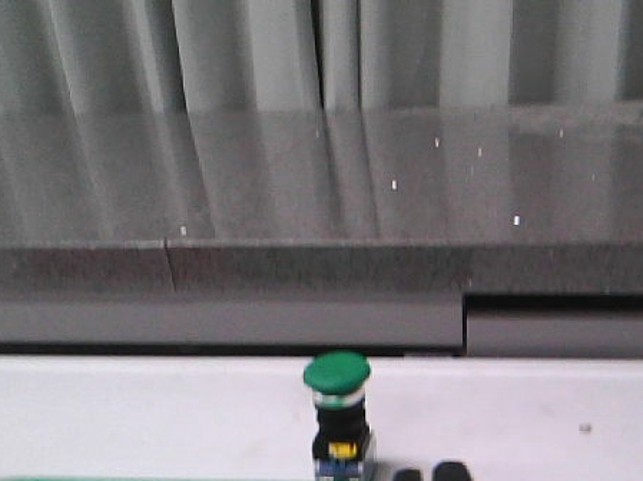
**Measured side to side, is the green button larger than 80 mm?**
no

**Depth of the green button from the viewer?**
389 mm

